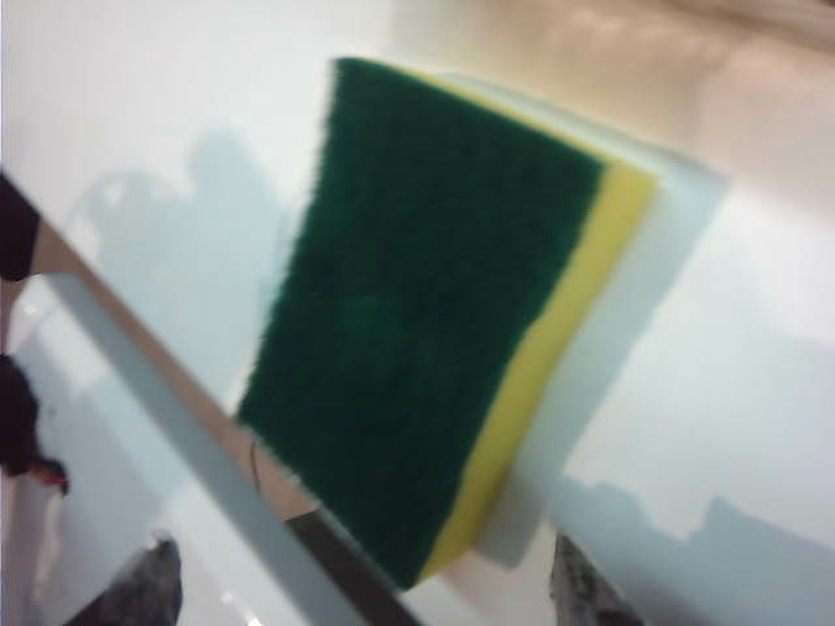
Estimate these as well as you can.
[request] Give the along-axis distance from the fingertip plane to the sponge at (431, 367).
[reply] 1.5 in
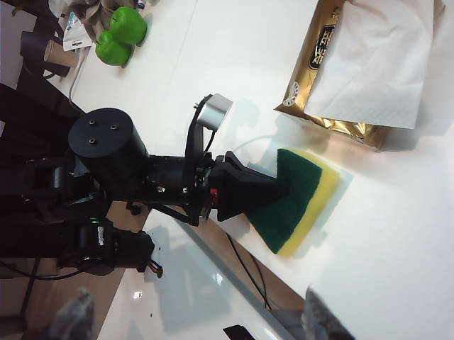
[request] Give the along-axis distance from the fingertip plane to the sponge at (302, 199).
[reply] 7.8 in
